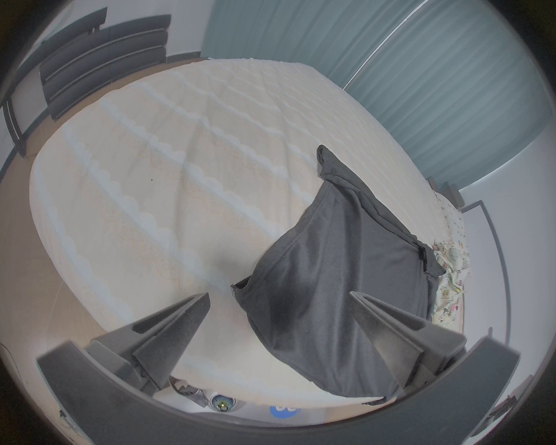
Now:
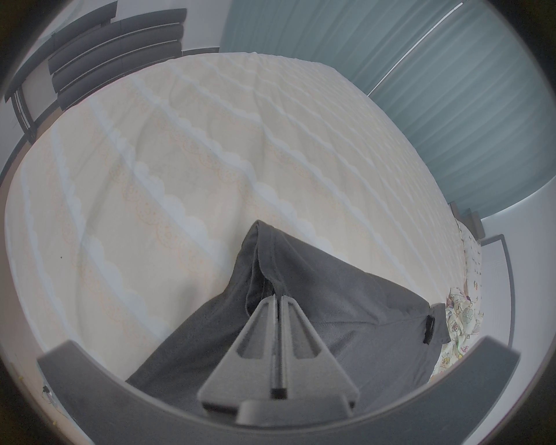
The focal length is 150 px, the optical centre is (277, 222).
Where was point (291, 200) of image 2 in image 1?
[309, 154]
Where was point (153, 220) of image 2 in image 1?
[238, 157]
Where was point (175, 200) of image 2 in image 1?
[248, 148]
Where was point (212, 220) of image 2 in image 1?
[272, 159]
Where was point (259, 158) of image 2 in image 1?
[286, 131]
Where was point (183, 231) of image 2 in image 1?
[259, 163]
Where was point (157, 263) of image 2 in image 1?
[247, 177]
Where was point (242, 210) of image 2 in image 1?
[286, 155]
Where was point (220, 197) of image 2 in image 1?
[273, 148]
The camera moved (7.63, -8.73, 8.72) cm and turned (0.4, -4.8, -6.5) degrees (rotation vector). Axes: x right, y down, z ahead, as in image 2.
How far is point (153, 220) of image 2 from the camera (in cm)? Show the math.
Same point in image 1: (238, 157)
Lens distortion: too large to triangulate
Estimated depth ≈ 10.2 cm
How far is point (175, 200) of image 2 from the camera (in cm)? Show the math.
Same point in image 1: (248, 148)
Lens distortion: too large to triangulate
Estimated depth ≈ 11.4 cm
